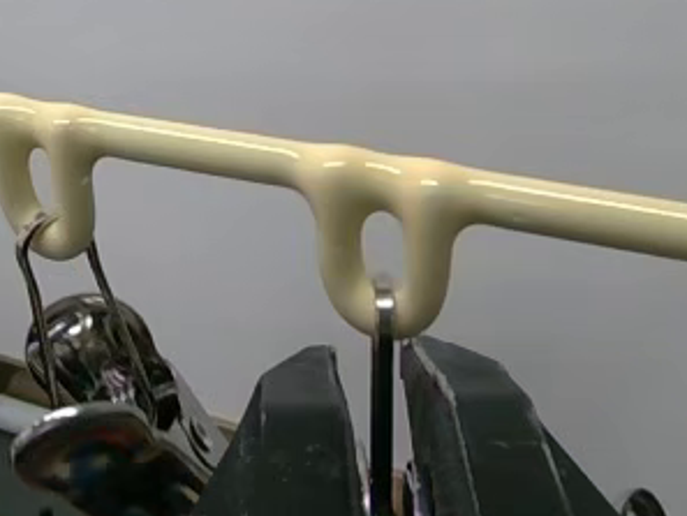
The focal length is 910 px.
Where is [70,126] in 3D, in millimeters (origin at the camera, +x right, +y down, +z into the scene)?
(-40, -19, 132)

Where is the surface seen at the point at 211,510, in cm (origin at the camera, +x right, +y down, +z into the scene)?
(-1.0, 2.0, 7.0)

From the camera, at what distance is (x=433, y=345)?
9.9cm

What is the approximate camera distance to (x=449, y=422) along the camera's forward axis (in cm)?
8.0

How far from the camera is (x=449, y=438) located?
78 mm

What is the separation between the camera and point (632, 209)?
10.4 cm

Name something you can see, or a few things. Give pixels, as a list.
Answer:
- hanger bar (593, 218)

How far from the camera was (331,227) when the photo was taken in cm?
11.9

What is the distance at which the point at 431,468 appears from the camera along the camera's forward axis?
0.079 meters

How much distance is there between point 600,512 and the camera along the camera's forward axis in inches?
2.80

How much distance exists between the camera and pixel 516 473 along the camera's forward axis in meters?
0.073
